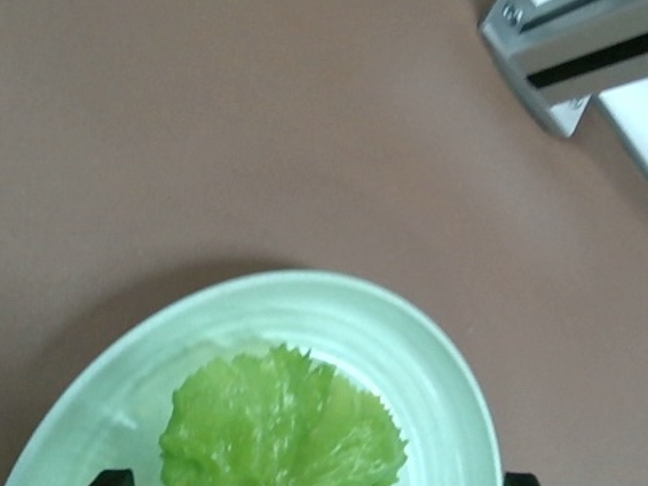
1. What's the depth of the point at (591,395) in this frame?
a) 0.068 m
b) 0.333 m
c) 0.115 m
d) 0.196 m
b) 0.333 m
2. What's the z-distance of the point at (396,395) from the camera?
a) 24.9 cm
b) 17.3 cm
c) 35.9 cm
a) 24.9 cm
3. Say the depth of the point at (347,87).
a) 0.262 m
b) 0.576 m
a) 0.262 m
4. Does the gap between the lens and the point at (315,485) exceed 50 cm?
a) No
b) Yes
a) No
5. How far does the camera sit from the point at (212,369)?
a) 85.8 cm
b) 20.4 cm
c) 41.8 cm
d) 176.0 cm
b) 20.4 cm
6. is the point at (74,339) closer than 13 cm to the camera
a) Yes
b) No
b) No
